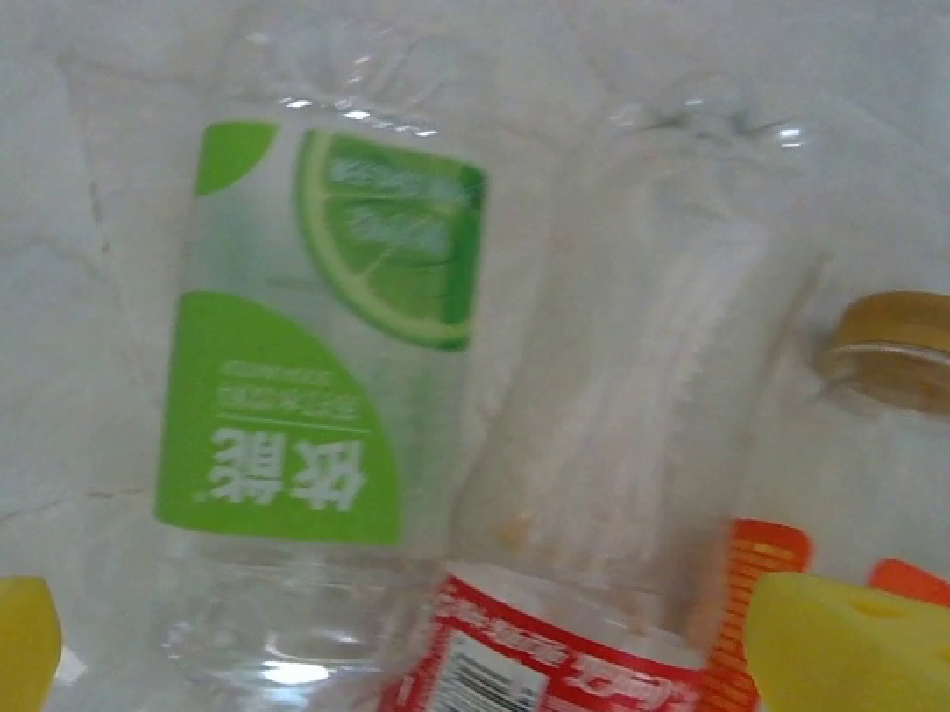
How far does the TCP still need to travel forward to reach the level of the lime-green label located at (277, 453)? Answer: 0.031 m.
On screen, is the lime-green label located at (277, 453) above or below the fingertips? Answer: Above.
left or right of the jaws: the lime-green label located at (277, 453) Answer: Left.
